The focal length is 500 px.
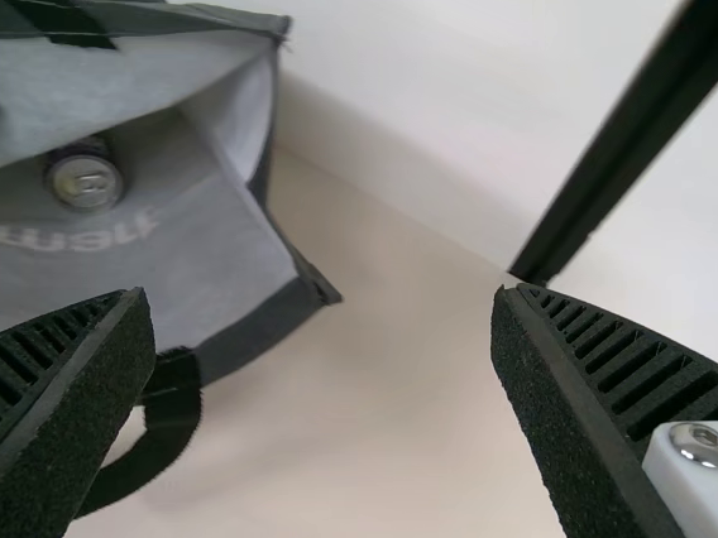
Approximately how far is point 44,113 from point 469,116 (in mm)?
292

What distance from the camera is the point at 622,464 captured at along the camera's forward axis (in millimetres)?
65

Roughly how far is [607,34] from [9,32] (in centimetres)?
31.3

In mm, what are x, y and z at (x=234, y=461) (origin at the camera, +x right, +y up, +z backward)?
(-90, -140, -360)

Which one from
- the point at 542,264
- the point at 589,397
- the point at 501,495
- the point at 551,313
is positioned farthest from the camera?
the point at 542,264

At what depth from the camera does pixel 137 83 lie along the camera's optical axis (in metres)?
0.220

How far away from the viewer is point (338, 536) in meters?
0.341

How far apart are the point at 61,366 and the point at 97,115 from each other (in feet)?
0.590

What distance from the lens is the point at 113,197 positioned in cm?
39.6

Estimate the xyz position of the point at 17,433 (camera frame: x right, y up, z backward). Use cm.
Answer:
(-4.8, -2.3, -6.9)

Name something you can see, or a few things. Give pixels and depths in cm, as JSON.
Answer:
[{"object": "can", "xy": [84, 178], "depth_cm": 38.4}]

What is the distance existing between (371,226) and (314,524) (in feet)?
0.896

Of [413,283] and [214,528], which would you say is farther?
[413,283]

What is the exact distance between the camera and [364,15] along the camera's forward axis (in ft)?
1.256

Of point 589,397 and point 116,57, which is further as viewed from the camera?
point 116,57

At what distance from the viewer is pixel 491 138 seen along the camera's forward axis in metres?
0.397

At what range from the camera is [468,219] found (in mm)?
472

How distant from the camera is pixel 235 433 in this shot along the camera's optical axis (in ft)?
1.216
